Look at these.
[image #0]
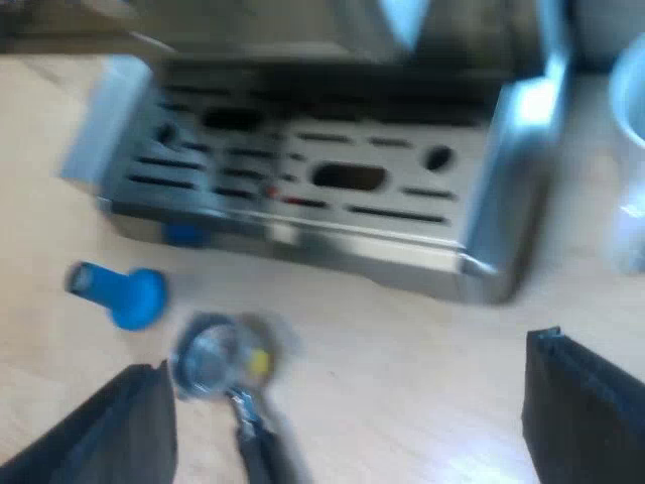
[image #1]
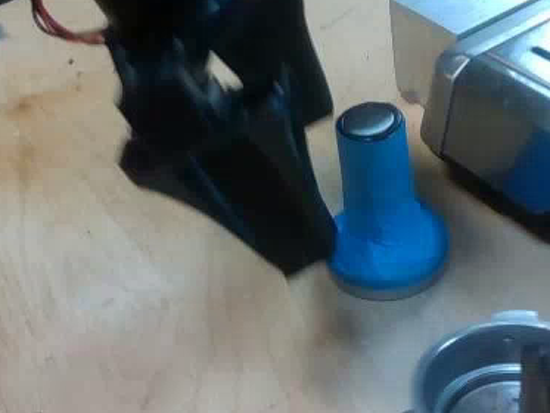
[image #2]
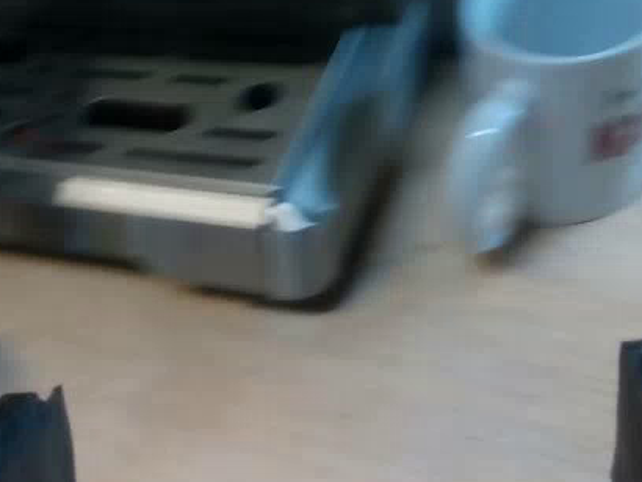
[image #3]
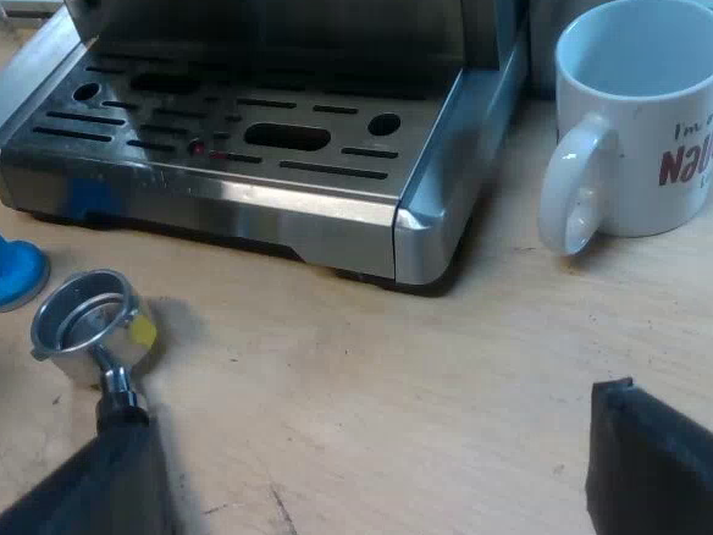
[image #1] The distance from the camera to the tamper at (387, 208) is 0.340 m.
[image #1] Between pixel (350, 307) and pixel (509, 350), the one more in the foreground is pixel (509, 350).
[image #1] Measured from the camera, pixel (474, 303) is 0.346 m away.
